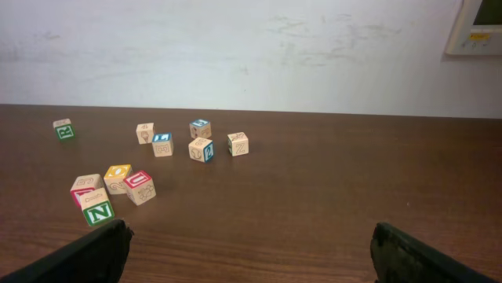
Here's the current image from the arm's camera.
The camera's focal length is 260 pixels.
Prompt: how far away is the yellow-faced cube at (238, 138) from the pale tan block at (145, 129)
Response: roughly 184mm

